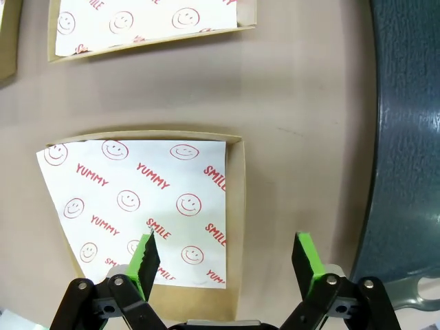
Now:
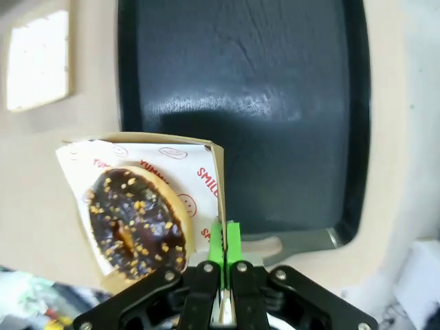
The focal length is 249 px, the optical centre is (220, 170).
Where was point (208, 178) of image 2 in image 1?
moved
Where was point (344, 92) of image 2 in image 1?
out of view
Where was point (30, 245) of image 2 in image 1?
hidden
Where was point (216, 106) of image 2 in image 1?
out of view
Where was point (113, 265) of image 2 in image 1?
out of view
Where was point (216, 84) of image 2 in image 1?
out of view
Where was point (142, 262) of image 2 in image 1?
out of view
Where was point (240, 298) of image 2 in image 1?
on the gripper
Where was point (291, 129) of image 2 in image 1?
out of view
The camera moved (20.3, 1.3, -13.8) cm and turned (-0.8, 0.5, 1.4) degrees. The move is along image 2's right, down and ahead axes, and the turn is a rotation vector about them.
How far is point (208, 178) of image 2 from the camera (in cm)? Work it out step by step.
Same point in image 1: it moved, so can't triangulate
Depth: about 14.5 cm
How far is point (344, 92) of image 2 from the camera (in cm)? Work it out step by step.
Same point in image 1: out of view, so can't triangulate
Depth: about 26.5 cm
